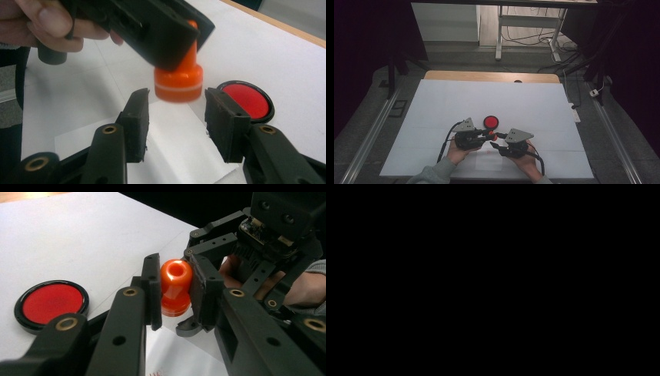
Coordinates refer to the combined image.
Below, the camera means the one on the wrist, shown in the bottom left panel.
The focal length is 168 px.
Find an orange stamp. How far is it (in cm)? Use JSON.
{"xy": [176, 287], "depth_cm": 9.8}
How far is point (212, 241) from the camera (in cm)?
15.3
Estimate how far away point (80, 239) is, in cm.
29.4
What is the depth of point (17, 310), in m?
0.164
